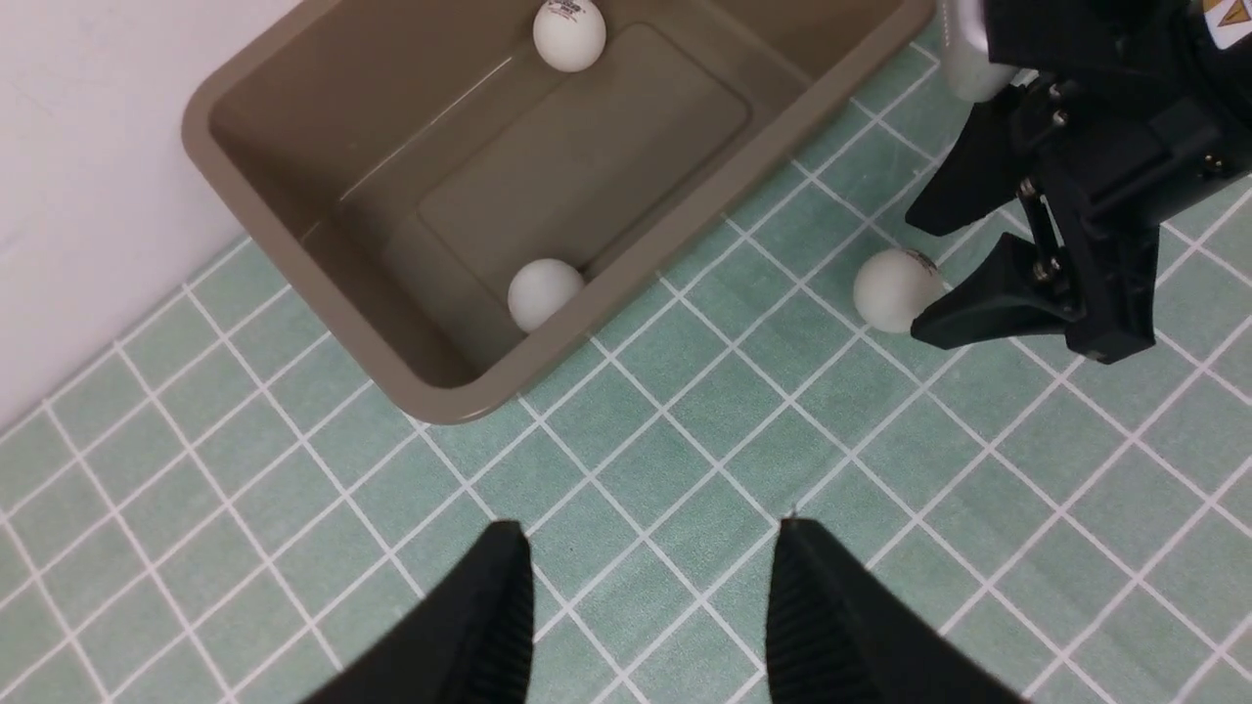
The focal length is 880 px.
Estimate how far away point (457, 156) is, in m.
0.489
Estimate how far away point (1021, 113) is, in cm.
27.3
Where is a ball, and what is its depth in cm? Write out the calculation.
Pixel: (897, 286)
Endpoints: (864, 321), (924, 256)
Apparent span = √((924 − 864)² + (321 − 256)²) = 88 px
Real span ≈ 3.8 cm
Depth = focal length × real span ÷ apparent span = 880 × 3.8 ÷ 88 = 38.0 cm
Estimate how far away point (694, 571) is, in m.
0.399
